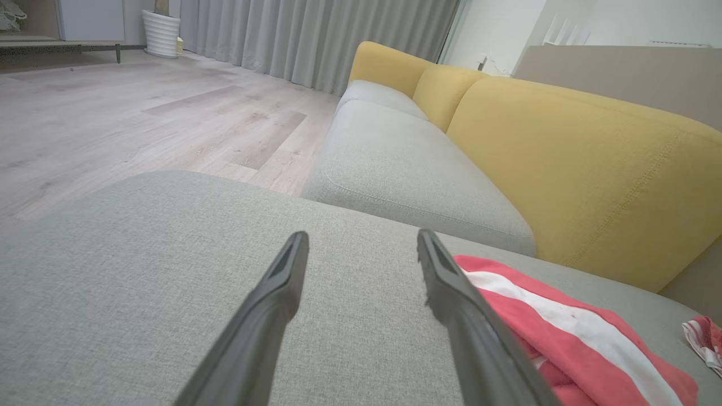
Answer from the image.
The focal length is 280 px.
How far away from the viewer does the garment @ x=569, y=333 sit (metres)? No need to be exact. 0.22 metres.
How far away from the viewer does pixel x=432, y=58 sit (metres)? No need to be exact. 3.31 metres.
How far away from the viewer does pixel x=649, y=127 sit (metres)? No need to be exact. 0.53 metres.
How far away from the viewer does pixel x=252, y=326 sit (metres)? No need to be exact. 0.07 metres.
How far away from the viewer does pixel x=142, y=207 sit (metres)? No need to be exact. 0.30 metres.
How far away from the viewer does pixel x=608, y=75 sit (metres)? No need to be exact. 0.99 metres.
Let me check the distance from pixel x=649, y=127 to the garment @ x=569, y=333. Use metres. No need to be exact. 0.58 metres.
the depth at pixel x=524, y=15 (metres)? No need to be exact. 1.63 metres.
